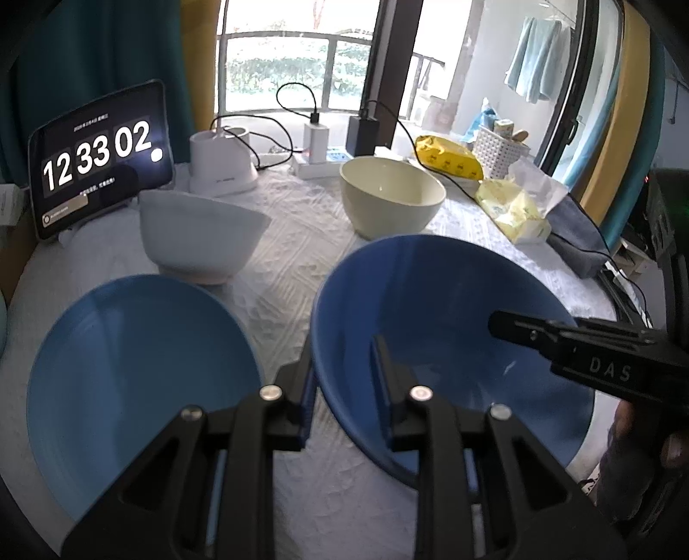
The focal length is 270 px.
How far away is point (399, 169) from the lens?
12.27 inches

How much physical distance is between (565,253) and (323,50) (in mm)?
1924

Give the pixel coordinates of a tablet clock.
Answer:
[99, 155]

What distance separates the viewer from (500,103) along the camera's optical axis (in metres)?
1.70

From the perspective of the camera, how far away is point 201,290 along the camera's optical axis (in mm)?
164

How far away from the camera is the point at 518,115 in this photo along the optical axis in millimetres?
1498

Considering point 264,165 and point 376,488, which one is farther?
point 264,165

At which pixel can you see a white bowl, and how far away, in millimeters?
[198, 237], 156 millimeters

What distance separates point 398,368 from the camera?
0.308 ft

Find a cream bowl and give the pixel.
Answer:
[392,198]

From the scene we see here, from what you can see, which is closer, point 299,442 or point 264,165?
point 299,442

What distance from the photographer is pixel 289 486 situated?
12.1 centimetres

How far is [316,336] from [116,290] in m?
0.17

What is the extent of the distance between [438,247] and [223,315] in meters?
0.15

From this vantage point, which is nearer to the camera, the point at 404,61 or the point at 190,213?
the point at 190,213

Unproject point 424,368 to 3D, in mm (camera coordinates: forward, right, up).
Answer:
(173, 58, -64)

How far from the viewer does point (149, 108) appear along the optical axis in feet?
0.80

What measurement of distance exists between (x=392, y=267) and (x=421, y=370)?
0.07 meters

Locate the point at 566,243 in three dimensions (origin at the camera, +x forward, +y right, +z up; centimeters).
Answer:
(33.6, 39.0, 6.0)

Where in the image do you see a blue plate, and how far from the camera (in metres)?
(138, 379), 0.139 metres

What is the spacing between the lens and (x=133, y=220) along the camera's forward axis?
0.848 feet
